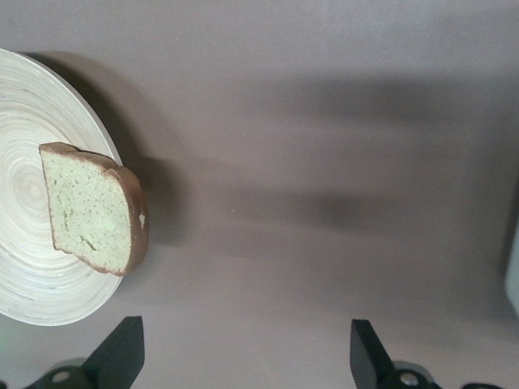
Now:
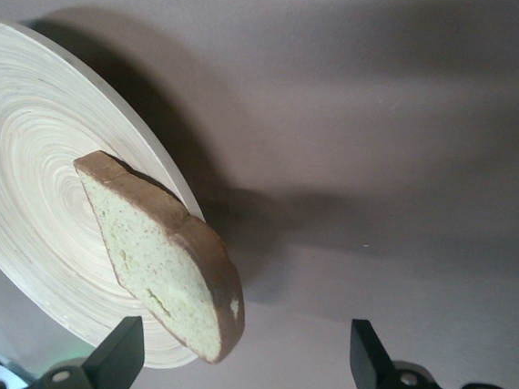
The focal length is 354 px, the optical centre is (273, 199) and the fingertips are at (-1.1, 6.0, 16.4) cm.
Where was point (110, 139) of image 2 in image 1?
[67, 130]
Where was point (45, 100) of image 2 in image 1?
[22, 105]
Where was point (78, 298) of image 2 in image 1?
[6, 276]
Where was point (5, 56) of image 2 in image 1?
[2, 74]
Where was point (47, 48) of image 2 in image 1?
[39, 66]
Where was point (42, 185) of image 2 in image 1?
out of view
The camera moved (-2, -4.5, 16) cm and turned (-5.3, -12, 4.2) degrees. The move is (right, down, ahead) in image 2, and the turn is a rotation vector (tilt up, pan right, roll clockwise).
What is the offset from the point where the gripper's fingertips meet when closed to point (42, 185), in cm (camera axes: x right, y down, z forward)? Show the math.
Same point in image 1: out of view, so can't triangulate
Estimated depth ~ 30.5 cm
Right of the camera ~ -20.2 cm
Down from the camera ~ -1.2 cm
Offset = (right, down, depth) - fingertips = (-20.2, -1.2, 30.5) - (-1.1, 6.0, 16.4) = (-19.1, -7.2, 14.1) cm
Would the fingertips close on that exact spot? no
